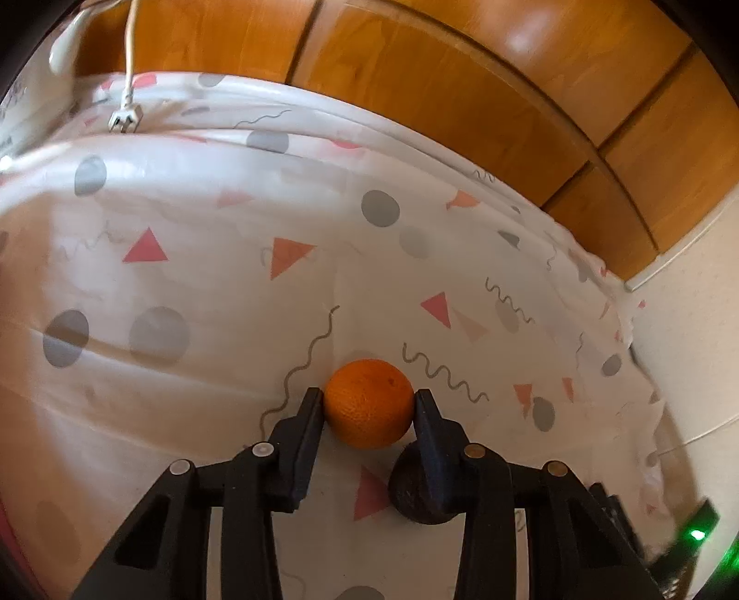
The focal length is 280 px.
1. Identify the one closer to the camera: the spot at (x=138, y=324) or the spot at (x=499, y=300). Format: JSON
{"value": "spot at (x=138, y=324)"}
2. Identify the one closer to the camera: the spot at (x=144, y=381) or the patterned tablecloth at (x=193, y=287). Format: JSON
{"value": "spot at (x=144, y=381)"}
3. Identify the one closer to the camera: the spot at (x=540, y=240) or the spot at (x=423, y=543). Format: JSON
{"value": "spot at (x=423, y=543)"}
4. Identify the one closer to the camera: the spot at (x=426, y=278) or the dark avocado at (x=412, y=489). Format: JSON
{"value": "dark avocado at (x=412, y=489)"}
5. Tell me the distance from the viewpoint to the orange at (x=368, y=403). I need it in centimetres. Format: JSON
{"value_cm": 10.3}
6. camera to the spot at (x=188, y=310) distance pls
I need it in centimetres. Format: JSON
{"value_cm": 11.5}
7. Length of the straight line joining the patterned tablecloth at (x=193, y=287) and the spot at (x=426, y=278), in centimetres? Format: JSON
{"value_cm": 14.9}
